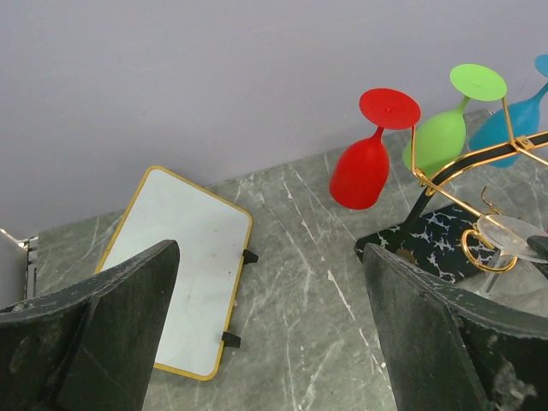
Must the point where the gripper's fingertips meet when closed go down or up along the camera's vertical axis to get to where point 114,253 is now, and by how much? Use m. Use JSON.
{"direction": "down", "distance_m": 0.046}

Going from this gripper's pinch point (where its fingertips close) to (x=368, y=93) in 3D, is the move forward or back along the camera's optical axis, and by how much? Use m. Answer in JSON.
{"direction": "forward", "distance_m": 0.268}

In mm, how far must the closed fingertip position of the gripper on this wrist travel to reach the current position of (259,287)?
460

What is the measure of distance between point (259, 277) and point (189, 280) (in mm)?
132

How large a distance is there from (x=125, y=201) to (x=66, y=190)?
0.108 metres

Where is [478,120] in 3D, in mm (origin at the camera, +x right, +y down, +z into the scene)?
(528, -225, 854)

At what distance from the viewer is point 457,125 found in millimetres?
496

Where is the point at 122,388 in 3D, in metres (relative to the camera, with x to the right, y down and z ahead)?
(-0.043, 0.052, 0.095)

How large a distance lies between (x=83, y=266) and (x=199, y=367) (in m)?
0.305

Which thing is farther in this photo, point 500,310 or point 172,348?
point 172,348

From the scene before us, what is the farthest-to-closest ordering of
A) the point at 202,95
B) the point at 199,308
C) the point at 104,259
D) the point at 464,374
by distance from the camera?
the point at 202,95
the point at 199,308
the point at 104,259
the point at 464,374

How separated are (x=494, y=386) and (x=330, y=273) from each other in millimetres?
554

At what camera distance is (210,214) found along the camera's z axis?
1.958 feet

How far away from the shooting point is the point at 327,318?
1.842ft

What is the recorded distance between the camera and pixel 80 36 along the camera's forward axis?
42.5cm

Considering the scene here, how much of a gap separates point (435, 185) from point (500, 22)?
0.510 metres

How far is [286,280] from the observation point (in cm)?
60.0

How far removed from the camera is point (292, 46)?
1.786 ft

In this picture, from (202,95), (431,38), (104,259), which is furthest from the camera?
(431,38)

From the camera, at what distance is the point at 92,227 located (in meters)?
0.662

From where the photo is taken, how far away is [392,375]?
0.113 m

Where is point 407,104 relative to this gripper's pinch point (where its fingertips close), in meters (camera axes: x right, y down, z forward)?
(0.164, -0.147, 0.262)

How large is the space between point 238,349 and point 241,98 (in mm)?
421

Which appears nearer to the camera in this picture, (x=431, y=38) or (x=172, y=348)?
(x=172, y=348)

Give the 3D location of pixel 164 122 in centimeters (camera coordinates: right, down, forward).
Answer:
(-18.4, -14.6, 56.9)

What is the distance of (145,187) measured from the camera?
0.544m

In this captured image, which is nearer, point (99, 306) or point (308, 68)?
point (99, 306)
